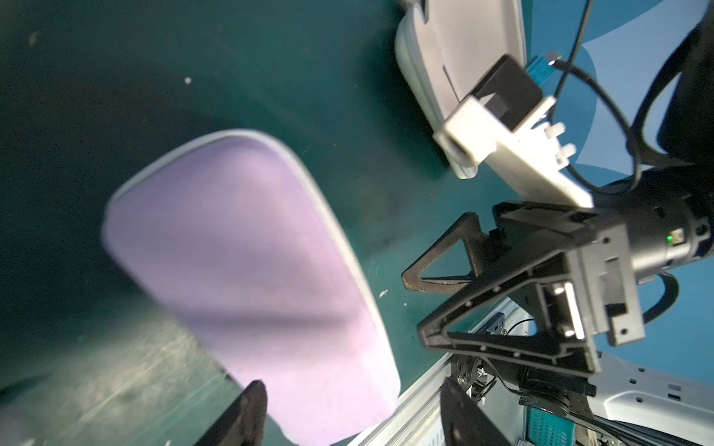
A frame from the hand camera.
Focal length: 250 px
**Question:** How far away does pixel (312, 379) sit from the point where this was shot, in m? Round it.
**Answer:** 0.14

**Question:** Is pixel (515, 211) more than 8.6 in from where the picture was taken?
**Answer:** no

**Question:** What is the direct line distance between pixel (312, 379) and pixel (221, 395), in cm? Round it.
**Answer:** 7

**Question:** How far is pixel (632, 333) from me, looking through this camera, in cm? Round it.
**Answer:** 12

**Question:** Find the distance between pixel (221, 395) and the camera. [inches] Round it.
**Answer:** 6

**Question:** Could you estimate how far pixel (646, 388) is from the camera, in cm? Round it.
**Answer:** 28

